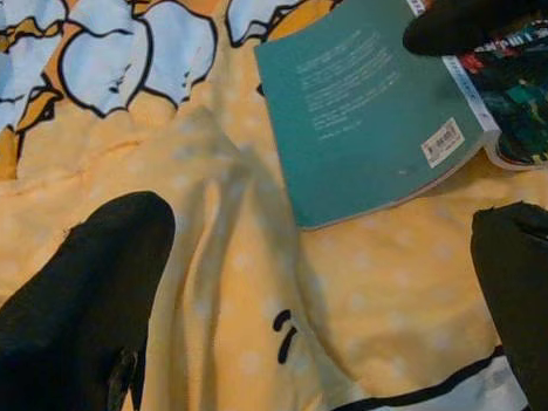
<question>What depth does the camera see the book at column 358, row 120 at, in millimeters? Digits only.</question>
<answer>353</answer>
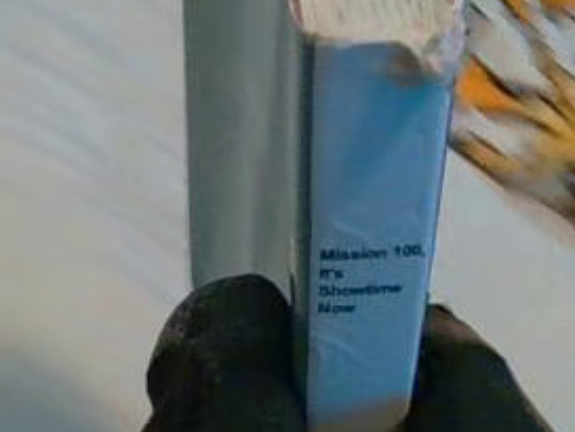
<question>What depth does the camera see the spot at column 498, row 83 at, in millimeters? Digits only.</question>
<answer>694</answer>
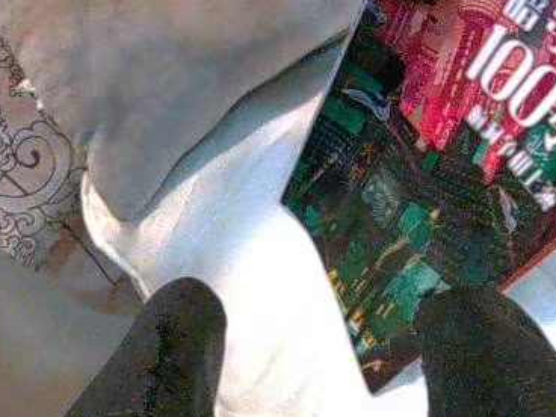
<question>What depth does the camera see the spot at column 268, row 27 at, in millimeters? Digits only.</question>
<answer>410</answer>
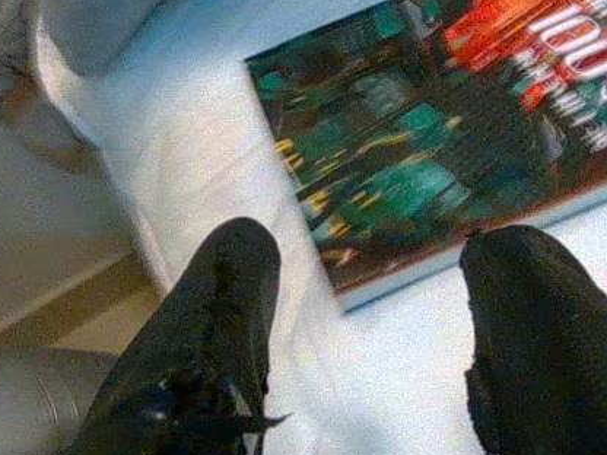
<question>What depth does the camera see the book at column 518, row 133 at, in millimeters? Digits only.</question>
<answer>225</answer>
